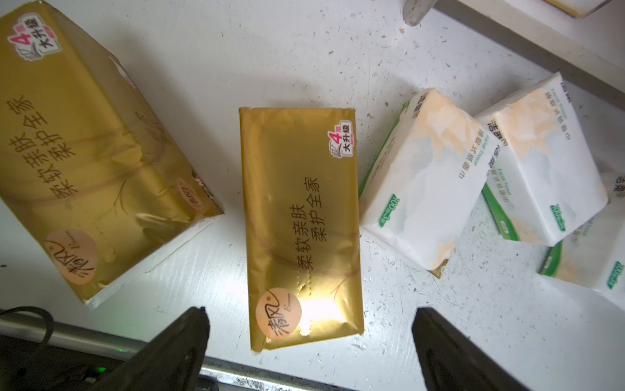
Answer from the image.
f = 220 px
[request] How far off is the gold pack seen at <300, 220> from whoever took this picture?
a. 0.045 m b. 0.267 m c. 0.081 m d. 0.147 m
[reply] d
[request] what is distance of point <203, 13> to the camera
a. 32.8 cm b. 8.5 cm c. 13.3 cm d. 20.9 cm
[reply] d
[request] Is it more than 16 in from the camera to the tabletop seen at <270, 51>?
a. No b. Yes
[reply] a
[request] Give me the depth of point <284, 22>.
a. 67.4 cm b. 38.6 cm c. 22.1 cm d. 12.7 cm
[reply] c
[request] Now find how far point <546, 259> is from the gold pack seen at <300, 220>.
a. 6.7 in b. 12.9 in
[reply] b
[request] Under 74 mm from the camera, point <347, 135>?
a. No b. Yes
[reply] a
